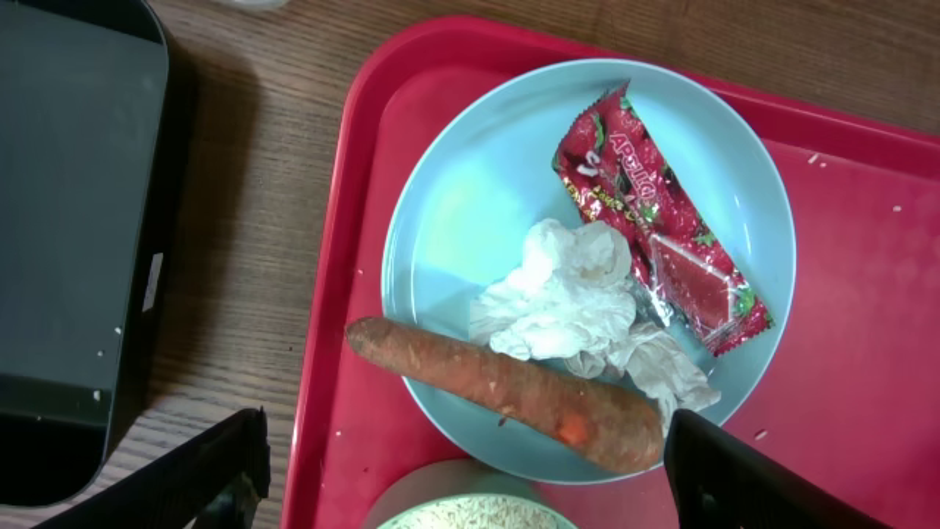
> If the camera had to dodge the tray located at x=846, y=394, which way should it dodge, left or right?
left
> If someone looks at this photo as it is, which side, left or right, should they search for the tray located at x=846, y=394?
right
